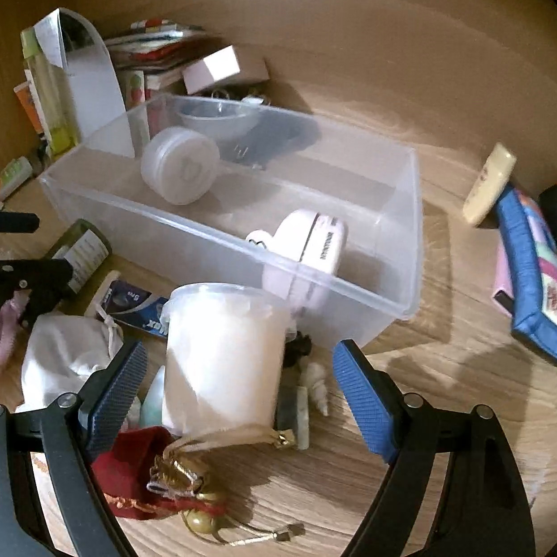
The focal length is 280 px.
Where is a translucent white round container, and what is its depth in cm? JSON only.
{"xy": [226, 331], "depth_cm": 11.0}
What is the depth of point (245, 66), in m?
0.229
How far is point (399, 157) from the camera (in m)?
0.187
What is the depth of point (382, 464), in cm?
11.8
